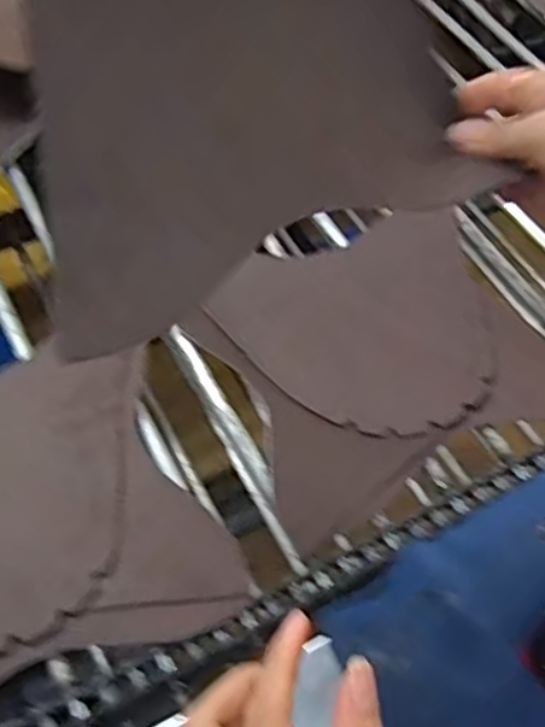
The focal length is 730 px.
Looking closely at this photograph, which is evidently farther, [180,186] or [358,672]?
[180,186]

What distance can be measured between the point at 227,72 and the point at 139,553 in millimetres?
301

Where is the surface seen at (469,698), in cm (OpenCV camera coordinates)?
(11.3, 19.3, 38.5)

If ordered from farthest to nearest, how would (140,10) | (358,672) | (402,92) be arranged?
(402,92)
(140,10)
(358,672)

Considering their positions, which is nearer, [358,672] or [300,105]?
[358,672]

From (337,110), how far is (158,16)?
0.10m

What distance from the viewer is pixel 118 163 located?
375 mm

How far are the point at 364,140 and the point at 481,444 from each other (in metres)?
0.24

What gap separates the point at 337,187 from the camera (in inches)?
16.05

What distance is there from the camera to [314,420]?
0.56 meters

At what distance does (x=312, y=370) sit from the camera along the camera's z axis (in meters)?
0.58

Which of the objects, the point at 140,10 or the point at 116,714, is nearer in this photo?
the point at 140,10

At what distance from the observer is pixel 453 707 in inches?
15.11

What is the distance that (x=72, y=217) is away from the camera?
1.195 ft

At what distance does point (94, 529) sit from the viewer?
1.663 ft

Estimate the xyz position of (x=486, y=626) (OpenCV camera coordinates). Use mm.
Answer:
(132, 162, 416)

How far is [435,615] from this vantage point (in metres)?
0.43

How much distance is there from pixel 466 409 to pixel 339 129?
240mm

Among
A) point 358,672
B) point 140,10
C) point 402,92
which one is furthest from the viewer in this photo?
point 402,92

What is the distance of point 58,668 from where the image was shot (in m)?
0.46

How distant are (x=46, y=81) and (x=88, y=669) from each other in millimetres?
332

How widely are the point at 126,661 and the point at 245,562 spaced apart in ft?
0.32

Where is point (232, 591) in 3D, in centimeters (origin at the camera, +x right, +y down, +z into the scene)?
(-2.5, 15.6, 48.3)
